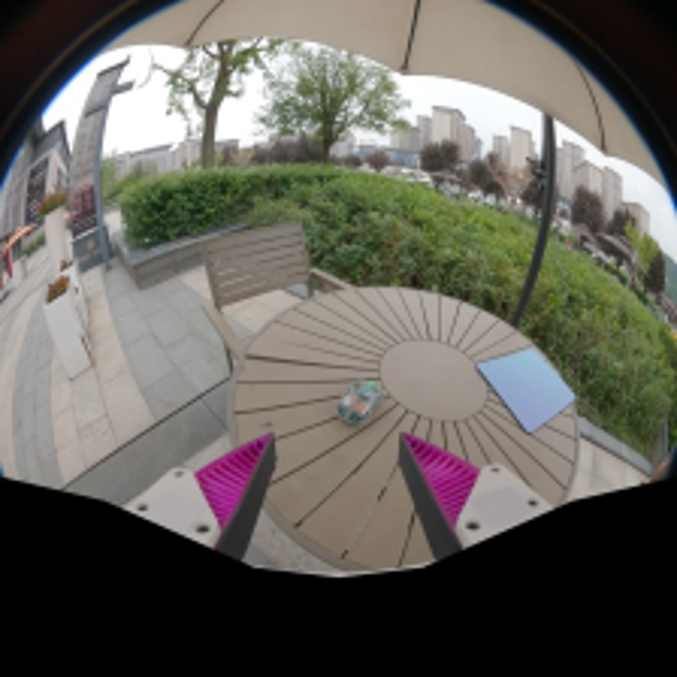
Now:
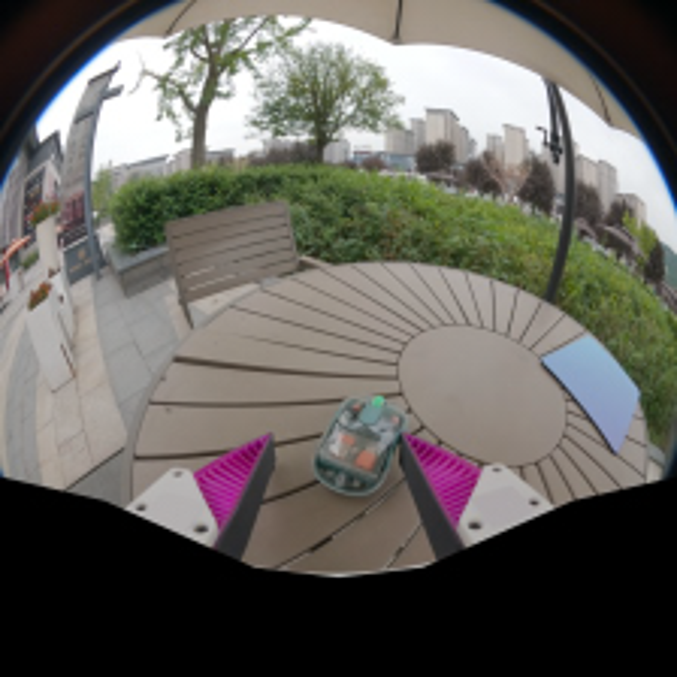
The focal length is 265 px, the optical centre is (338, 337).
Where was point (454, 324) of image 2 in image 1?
[420, 339]
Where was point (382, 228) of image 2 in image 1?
[382, 236]
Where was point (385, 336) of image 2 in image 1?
[372, 345]
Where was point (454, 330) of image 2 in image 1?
[419, 344]
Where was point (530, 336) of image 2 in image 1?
[475, 348]
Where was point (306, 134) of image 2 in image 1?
[313, 131]
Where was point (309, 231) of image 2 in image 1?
[316, 235]
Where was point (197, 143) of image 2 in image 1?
[207, 140]
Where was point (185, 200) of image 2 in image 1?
[197, 199]
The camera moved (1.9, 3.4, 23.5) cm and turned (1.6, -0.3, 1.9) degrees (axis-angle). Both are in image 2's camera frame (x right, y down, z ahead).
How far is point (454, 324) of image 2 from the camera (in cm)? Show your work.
In image 1: (420, 339)
Lens distortion: too large to triangulate
Depth ≈ 38.4 cm
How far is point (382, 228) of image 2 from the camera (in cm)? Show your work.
In image 1: (382, 236)
Lens distortion: too large to triangulate
Depth ≈ 191.6 cm
